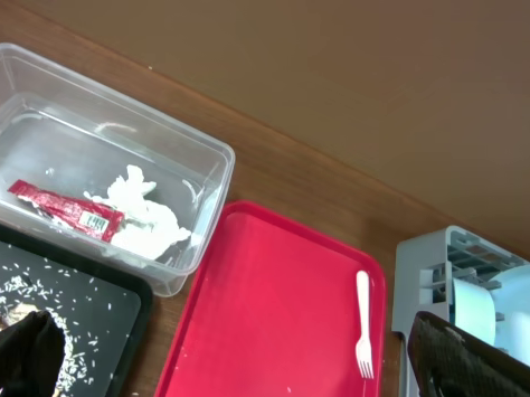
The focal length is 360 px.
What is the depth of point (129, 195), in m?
0.474
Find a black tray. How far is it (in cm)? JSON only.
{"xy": [103, 300], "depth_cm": 44.2}
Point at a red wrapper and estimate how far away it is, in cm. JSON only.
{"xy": [91, 217], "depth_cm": 44.3}
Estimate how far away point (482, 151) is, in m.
0.584
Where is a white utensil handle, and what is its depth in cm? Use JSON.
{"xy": [363, 280], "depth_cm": 57.5}
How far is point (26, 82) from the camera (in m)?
0.475
